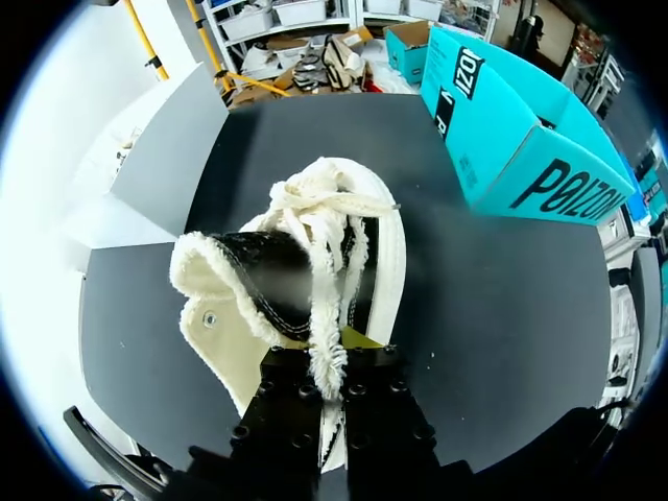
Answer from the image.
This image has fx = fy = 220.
So how far away from us is the surface at <446, 123> in this picture, in mm? Digits only.

257

How far away does the surface at <300, 67> sit from the point where this was shot, in mm? Digits only.

1173

Checking: how far is the surface at <168, 243> from my camera right now, in mm? Digits only.

259

What's the depth to the surface at <488, 325>, in mm? Digits only.

191

Looking at this photo, what's the depth of the surface at <184, 149>, in mm? Digits only.

246

At what distance from the camera does the surface at <470, 182> appear, in mm? Digits only.

226

distance from camera to the surface at <214, 397>, in mm? Digits only.

184

